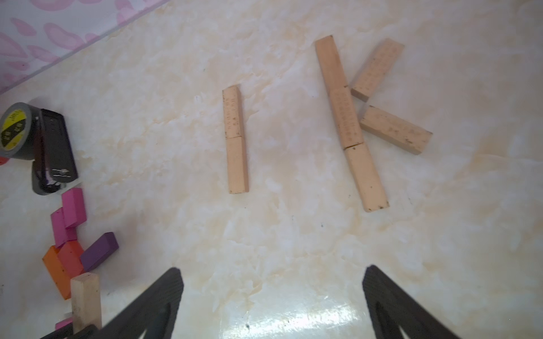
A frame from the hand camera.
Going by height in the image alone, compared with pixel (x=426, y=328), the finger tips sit higher.
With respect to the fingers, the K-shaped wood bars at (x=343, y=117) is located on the right.
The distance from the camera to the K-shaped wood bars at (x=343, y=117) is 24 cm.
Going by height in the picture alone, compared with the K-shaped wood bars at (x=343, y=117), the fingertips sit lower.
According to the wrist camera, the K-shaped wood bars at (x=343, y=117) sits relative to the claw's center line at 4 cm up.
